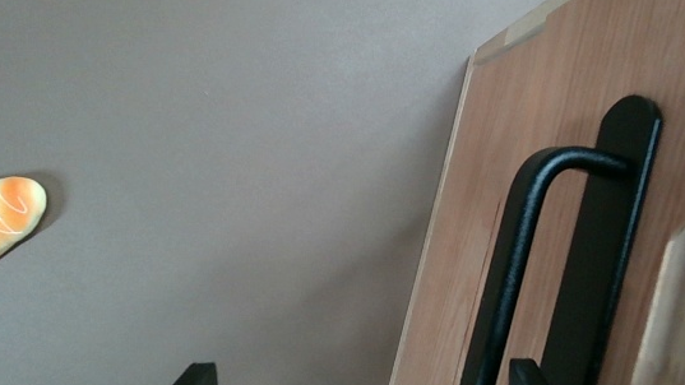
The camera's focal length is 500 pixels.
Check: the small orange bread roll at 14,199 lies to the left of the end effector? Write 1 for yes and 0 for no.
1

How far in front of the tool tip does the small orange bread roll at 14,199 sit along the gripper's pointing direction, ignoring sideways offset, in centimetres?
18.1 centimetres

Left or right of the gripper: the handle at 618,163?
right

